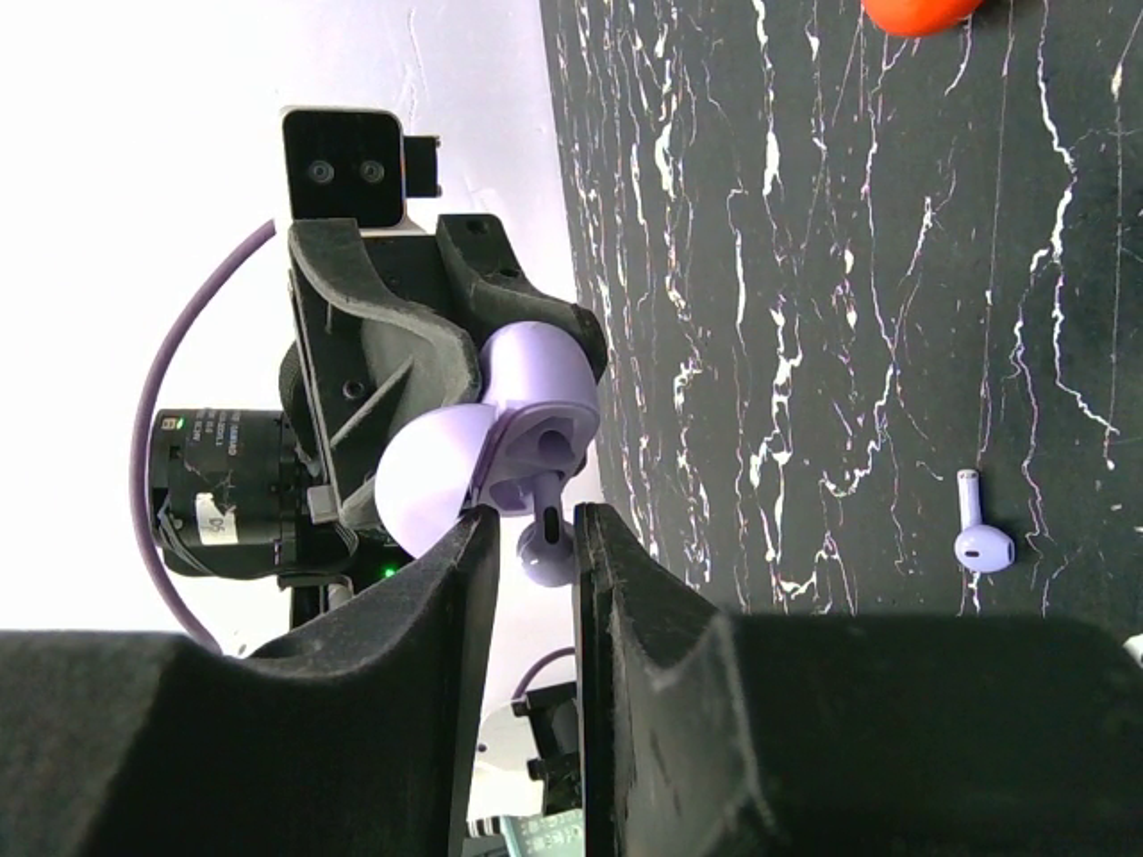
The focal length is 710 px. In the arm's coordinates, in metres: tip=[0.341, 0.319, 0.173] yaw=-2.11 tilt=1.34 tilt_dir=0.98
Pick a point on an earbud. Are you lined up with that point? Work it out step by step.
Earbud: at (545, 549)
Where the gripper would land if lowered vertically: (548, 511)
Offset right in the image ≈ 0.010 m
Offset up in the image ≈ 0.001 m
Image right, in the arm's axes = (cos(yaw), sin(yaw)) = (cos(-2.11), sin(-2.11)) = (-0.513, -0.858)
Image up, in the arm's axes = (-sin(yaw), cos(yaw)) = (0.858, -0.513)
Move = offset right · image right + offset up · image up = 0.010 · (-0.513, -0.858) + 0.001 · (0.858, -0.513) = (-0.004, -0.009) m
Target = tip + move = (0.341, 0.319) + (-0.004, -0.009) = (0.337, 0.310) m
Length of the move = √((-0.004)² + (-0.009)²) = 0.010 m
Lined up (within 0.02 m)? 0.010 < 0.02, so yes
